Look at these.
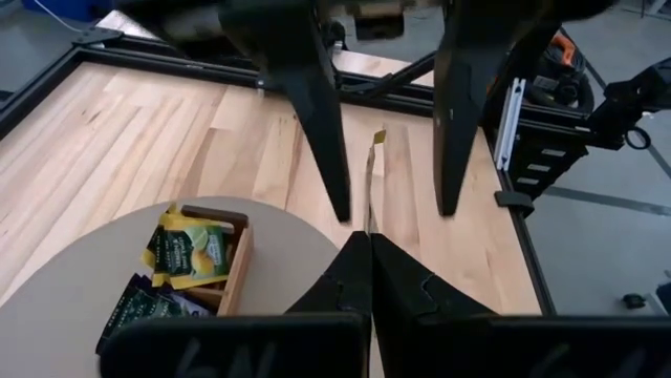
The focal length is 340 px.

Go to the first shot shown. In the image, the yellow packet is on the left.
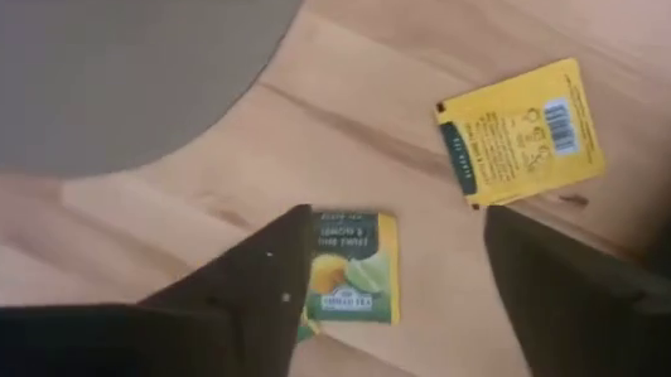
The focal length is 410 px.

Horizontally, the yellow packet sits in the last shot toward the right.
